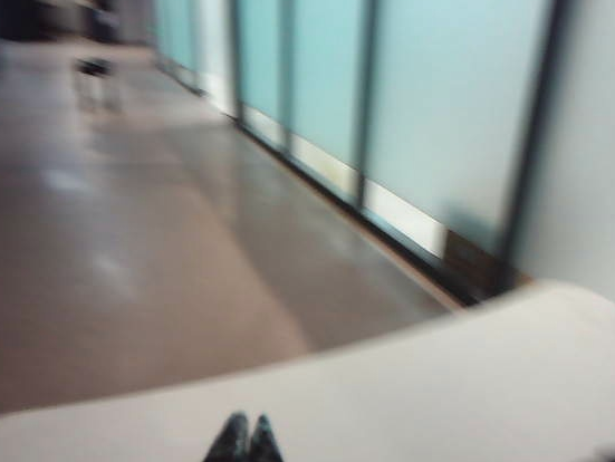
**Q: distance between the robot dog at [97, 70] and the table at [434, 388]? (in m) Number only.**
5.09

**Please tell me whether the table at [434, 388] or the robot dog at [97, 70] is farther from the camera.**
robot dog

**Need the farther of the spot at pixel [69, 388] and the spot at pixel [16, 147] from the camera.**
spot at pixel [16, 147]

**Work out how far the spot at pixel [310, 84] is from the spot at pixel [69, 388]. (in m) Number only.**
2.24

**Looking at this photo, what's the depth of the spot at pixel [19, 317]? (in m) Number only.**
1.80

